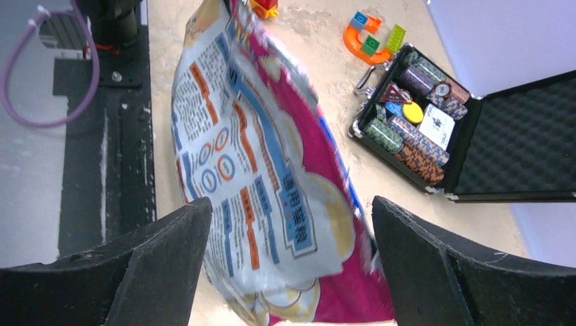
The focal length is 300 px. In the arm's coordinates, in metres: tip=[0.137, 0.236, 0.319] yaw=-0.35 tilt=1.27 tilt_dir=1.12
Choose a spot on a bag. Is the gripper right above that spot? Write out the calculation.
Bag: pixel (291, 261)
Where the gripper would land: (249, 254)
Gap right in the image ≈ 0.024 m
Gap up in the image ≈ -0.009 m
Image right, in the arm's axes = (cos(yaw), sin(yaw)) = (cos(-0.35), sin(-0.35)) = (0.939, -0.343)
Image up, in the arm's axes = (-sin(yaw), cos(yaw)) = (0.343, 0.939)
Move = gap right × image right + gap up × image up = 0.024 × (0.939, -0.343) + (-0.009) × (0.343, 0.939) = (0.019, -0.017) m
Goal = tip + move = (0.137, 0.236) + (0.019, -0.017) = (0.156, 0.219) m
Distance to move = √(0.019² + (-0.017)²) = 0.025 m
Lined up (within 0.02 m)? 0.025 ≥ 0.02, so no
